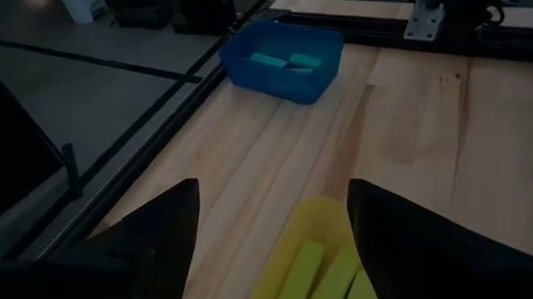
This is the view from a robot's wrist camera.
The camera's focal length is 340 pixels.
### Is the blue bin at pixel 273,38 narrow enough to fit between gripper fingers opened all the way to 0.08 m?
(A) No (B) Yes
A

### Benchmarked against the blue bin at pixel 273,38, is the yellow bin at pixel 319,222 farther or closer from the viewer's standpoint?
(A) closer (B) farther
A

### The yellow bin at pixel 319,222 won't move. To reach it, does the blue bin at pixel 273,38 go up or down in the image?
(A) down (B) up
A

